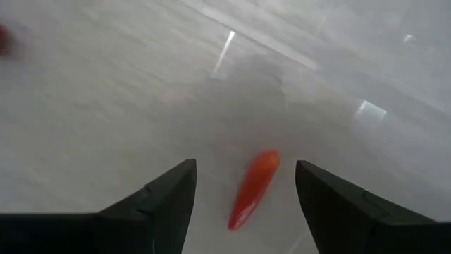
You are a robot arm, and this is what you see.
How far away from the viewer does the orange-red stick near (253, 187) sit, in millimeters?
133 mm

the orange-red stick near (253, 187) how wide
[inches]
0.6 in

